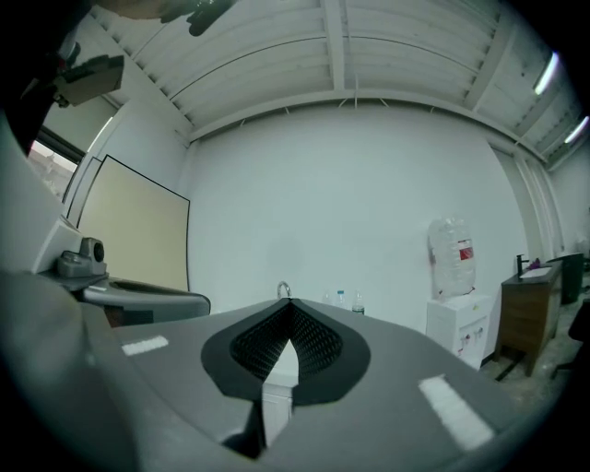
the surface at (208, 179) distance from viewpoint:
48.8 inches.
the surface at (269, 230) depth (from camera):
37.3 inches.
the surface at (404, 243) camera depth:
29.0 inches.
the surface at (413, 224)/the surface at (205, 156) farther from lens:
The surface at (205, 156).
line length the surface at (404, 243) to the surface at (269, 230):
34.7 inches.
